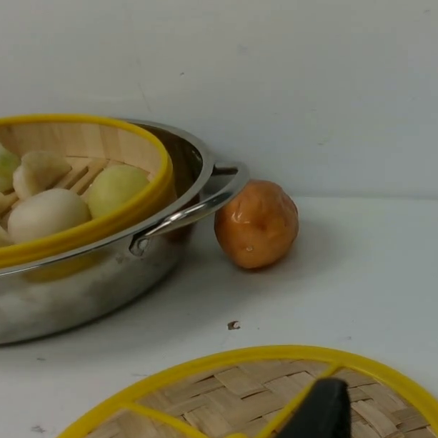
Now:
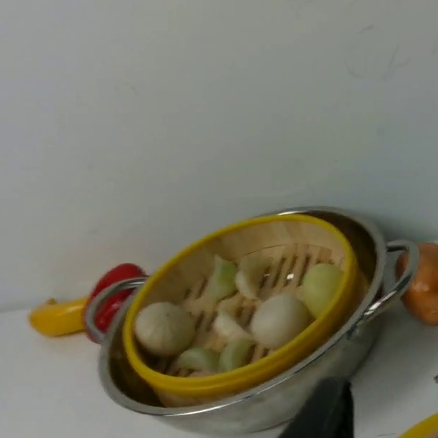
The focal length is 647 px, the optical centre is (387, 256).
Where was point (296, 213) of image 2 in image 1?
[119, 120]
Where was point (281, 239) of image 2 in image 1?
[91, 150]
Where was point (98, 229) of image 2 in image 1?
out of view
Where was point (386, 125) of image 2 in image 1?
[248, 40]
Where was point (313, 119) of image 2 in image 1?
[162, 10]
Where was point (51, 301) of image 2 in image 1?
out of view
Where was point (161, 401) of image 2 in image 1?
out of view
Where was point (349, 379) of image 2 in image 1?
[124, 310]
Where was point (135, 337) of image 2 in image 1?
out of view
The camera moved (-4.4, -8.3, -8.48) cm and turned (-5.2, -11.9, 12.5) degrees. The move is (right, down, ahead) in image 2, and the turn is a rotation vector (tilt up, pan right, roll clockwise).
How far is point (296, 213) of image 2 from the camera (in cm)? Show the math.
Same point in image 1: (119, 120)
Lens distortion: small
Corrected for the turn = (119, 120) rotated by (5.2, 11.9, -12.5) degrees = (234, 113)
Disparity in y = 113 - 213 = -100 px
Pixels from centre = 113 - 256 = -143 px
Depth = (focal length · move down - pixels from centre · move ahead) / disparity = (647 · (-8.3) - (-143) · (-8.48)) / (-100) = (-5370.1 - 1212.64) / (-100) = -6582.74 / (-100) = 65.8 cm
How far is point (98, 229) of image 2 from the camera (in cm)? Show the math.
Same point in image 1: out of view, so can't triangulate
Estimated depth ≈ 75.0 cm
